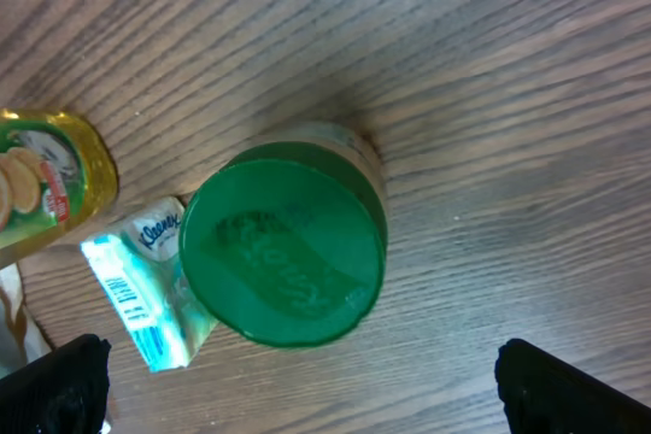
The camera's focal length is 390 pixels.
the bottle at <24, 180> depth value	16.2 cm
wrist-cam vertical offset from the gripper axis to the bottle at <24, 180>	up: 1.7 cm
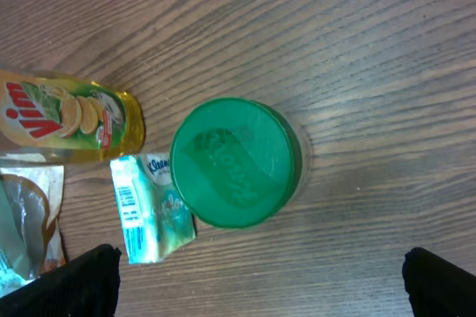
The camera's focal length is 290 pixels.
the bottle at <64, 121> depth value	17.6 cm
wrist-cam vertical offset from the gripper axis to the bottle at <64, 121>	up: 1.8 cm
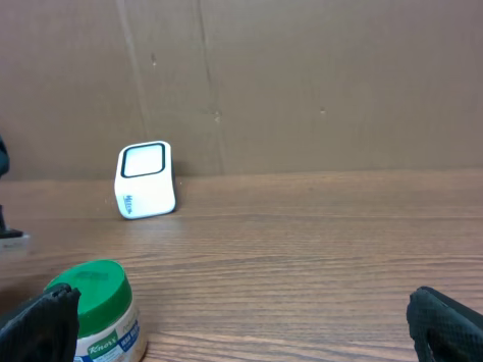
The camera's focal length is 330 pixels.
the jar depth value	25.6 cm
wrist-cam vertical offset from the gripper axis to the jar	down: 15.0 cm
